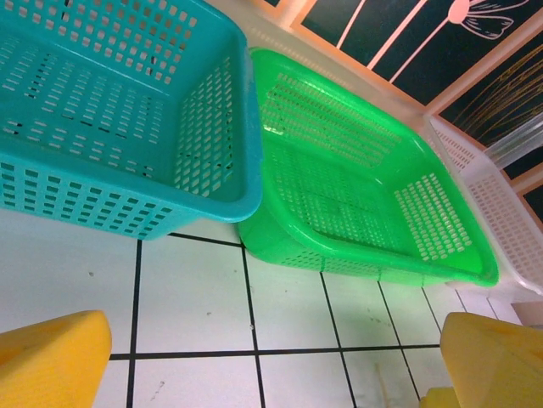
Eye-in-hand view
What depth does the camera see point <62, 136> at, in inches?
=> 11.1 inches
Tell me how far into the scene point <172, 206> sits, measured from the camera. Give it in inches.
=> 7.3 inches
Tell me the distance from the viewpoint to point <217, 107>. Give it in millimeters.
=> 309 millimeters
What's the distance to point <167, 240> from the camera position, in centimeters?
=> 28.7 centimeters
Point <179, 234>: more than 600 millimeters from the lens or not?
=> no
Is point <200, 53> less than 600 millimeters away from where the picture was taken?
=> yes
